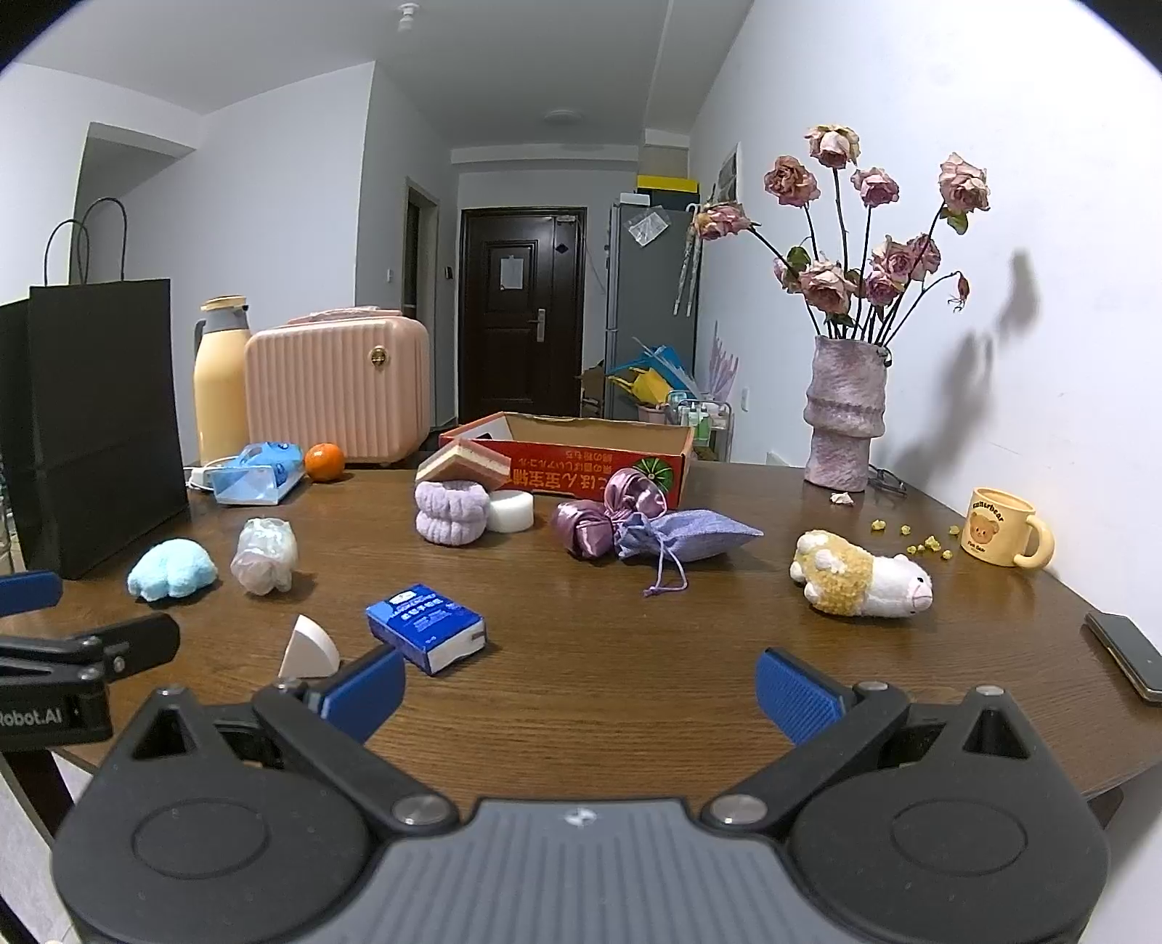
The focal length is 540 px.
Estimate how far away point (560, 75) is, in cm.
259.3
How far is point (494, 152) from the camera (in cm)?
398.8
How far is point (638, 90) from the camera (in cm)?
277.4
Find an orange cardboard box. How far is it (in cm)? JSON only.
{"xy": [571, 457], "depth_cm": 68.0}
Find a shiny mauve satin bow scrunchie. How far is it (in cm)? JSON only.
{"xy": [582, 526], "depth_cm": 50.8}
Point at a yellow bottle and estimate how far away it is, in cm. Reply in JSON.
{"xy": [224, 332], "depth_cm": 76.3}
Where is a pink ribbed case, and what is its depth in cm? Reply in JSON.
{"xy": [345, 378], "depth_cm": 76.4}
